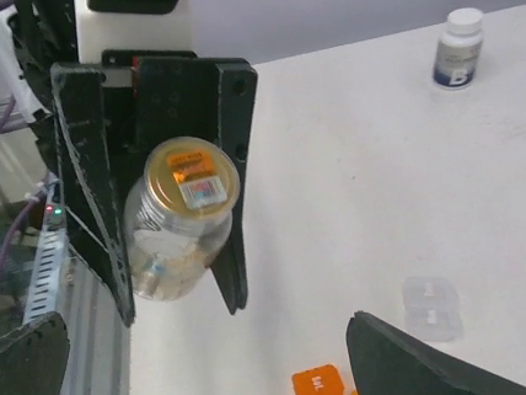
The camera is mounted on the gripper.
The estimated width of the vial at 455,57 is 5.0 cm.
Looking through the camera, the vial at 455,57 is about 59.3 cm away.
